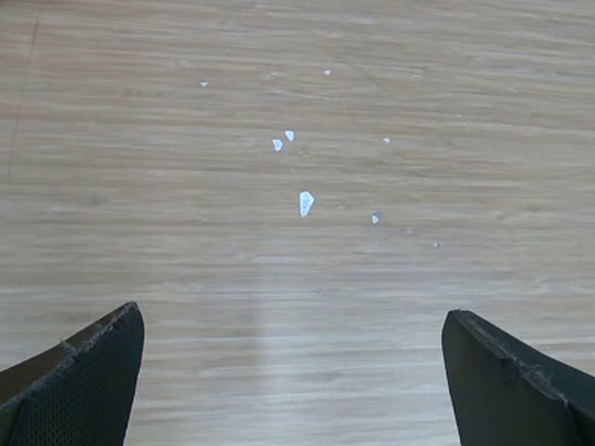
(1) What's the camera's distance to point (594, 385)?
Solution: The camera is separated from point (594, 385) by 9.3 cm.
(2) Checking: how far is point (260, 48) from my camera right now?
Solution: The distance from the camera to point (260, 48) comes out to 38.8 cm.
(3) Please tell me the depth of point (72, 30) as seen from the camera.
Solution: In this image, the depth of point (72, 30) is roughly 36.7 cm.
